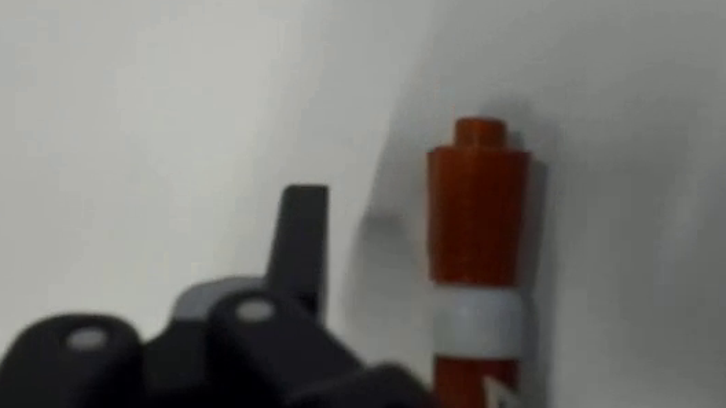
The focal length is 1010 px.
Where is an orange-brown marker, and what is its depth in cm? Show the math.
Pixel: (476, 172)
Edge pixels: (434, 284), (516, 286)
Size in pixels = √((516 − 434)² + (286 − 284)²) = 82 px
True size ≈ 1.4 cm
Depth = focal length × true size ÷ size in pixels = 1010 × 1.4 ÷ 82 = 17.2 cm
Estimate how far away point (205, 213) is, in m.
0.191
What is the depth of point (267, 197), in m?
0.189
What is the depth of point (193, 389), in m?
0.114
